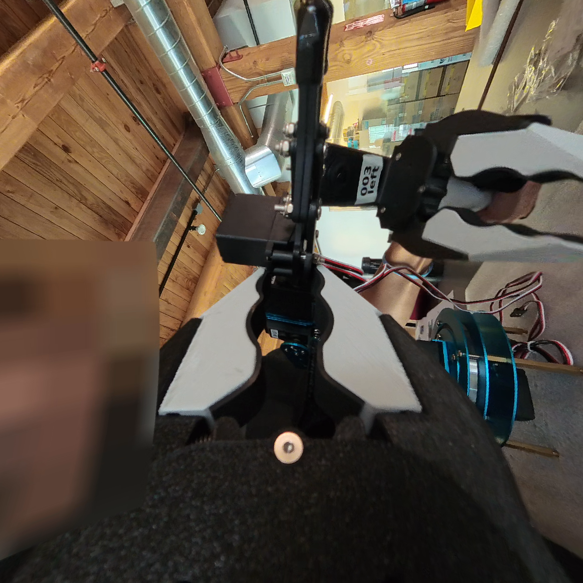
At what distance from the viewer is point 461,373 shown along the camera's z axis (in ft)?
0.620

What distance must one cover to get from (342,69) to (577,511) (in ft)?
9.403

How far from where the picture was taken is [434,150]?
6.91 inches

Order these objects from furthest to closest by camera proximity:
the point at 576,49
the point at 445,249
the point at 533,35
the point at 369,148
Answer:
the point at 369,148 > the point at 533,35 > the point at 576,49 > the point at 445,249

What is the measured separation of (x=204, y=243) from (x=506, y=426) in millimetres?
3497

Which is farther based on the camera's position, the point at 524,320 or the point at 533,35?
the point at 533,35

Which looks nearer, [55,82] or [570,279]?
[570,279]

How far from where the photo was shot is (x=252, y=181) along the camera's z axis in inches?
117.78

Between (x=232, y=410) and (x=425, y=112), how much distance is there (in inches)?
194.96

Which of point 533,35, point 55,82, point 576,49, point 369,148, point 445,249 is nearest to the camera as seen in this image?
point 445,249

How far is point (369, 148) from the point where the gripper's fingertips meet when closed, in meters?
5.092

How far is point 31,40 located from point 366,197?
2346 millimetres

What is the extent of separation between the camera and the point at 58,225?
1793 millimetres

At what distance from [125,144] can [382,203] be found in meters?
2.820

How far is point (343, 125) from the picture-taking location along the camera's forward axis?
413.1cm

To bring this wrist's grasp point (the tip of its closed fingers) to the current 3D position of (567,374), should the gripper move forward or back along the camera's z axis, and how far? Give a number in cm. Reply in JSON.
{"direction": "forward", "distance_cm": 2.7}

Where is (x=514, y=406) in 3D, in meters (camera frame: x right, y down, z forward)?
(0.156, 0.080, 0.171)

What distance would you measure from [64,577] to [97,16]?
282.3 centimetres

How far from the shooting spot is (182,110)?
2.759 metres

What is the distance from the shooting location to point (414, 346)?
0.265 feet

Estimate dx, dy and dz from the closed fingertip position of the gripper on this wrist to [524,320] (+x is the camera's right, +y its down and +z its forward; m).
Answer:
(0.226, 0.043, 0.084)

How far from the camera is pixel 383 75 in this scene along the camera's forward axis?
339.9 cm

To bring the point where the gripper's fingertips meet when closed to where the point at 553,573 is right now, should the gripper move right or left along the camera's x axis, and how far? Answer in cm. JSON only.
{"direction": "right", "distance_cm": 4.3}

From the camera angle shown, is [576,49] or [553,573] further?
[576,49]

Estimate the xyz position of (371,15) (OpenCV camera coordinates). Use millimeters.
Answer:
(637, -2198, 1947)

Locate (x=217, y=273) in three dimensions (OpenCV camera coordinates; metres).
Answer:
(-0.979, -0.242, 3.227)

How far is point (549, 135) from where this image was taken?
4.67 inches
